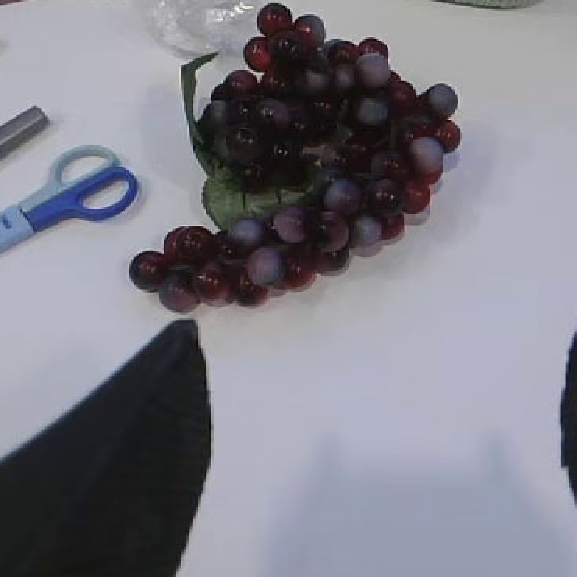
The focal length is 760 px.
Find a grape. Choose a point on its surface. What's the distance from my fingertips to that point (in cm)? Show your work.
Where the fingertips would meet: pixel (383, 337), depth ≈ 12.1 cm
Grape: pixel (309, 176), depth ≈ 39.9 cm
Ahead = object depth − fingertip depth = 39.9 − 12.1 = 27.8 cm
Right of the fingertips ≈ -4.2 cm
Down from the fingertips ≈ -2.6 cm
Straight-line distance = √(ahead² + right² + down²) = √(27.8² + (-4.2)² + (-2.6)²) = 28.2 cm
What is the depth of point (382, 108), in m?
0.388
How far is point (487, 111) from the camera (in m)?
0.458
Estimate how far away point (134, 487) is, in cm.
8.7
